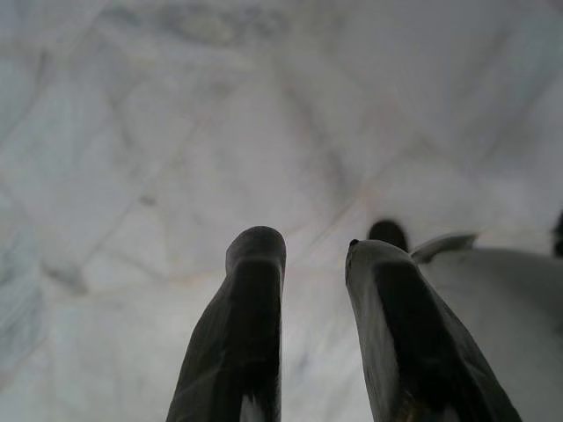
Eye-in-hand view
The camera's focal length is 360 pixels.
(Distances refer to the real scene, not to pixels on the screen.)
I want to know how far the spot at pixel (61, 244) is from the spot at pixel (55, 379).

approx 314 millimeters

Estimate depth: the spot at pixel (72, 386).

Depth: 809 millimeters.

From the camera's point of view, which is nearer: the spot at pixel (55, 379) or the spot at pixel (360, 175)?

The spot at pixel (360, 175) is the nearer one.

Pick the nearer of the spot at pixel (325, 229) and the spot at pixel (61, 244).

Should be the spot at pixel (325, 229).

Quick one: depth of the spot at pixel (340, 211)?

655 millimeters, roughly.

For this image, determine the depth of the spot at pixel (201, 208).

The camera is 699 millimeters from the spot at pixel (201, 208).

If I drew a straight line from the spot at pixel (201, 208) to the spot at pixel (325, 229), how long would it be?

Best guess: 244 millimeters.

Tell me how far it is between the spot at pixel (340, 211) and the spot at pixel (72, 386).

That's roughly 732 millimeters.

